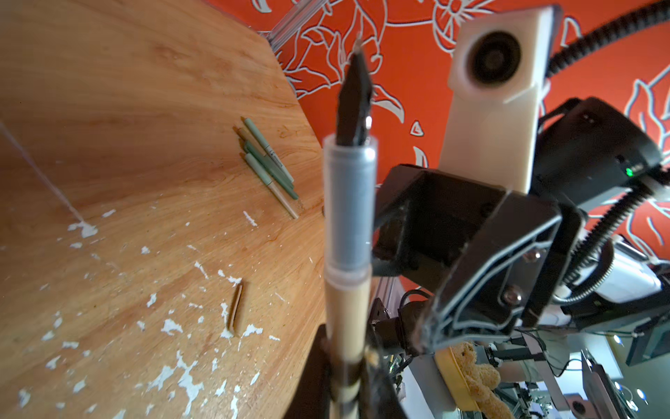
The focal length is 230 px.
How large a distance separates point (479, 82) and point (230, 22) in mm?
624

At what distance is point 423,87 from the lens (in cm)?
64.7

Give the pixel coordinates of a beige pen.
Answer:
(348,301)

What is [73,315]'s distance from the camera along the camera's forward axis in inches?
6.94

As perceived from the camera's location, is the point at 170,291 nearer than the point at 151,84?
Yes

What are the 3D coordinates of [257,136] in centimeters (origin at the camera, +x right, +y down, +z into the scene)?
(-15.6, -11.5, 44.1)

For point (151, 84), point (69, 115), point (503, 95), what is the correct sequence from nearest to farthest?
point (503, 95), point (69, 115), point (151, 84)

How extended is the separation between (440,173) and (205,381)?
27.7cm

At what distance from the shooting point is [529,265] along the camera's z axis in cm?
10.7

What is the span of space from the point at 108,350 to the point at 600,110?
1.261 feet

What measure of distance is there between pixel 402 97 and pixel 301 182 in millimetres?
381

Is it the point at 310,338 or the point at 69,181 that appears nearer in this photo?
the point at 69,181

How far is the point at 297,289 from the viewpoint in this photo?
0.382 m

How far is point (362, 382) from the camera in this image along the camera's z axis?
0.208 feet

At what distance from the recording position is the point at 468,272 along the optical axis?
0.082 m

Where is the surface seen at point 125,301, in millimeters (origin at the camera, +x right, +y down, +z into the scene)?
(-186, 81, 203)

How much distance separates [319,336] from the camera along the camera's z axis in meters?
0.084

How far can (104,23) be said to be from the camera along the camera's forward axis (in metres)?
0.285
